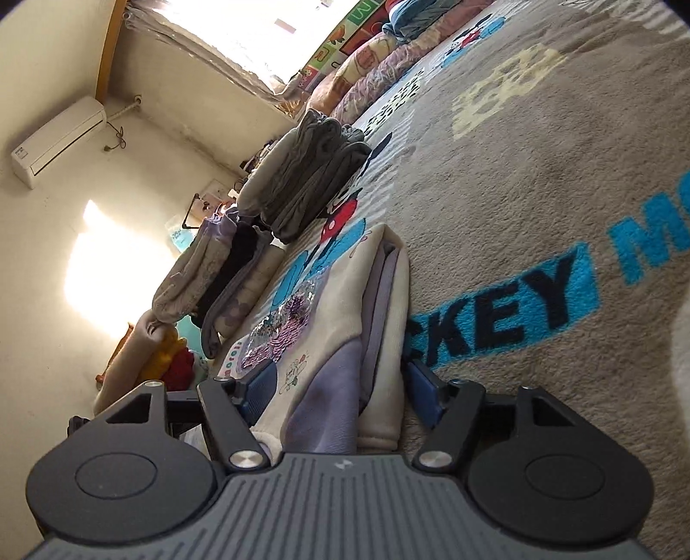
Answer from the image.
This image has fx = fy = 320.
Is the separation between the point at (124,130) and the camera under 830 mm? No
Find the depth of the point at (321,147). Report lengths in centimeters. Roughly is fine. 54
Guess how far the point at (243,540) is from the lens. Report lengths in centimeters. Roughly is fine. 4
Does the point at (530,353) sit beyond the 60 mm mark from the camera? Yes
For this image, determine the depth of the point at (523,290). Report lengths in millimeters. 115
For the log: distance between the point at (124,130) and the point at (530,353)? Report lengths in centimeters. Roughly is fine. 279
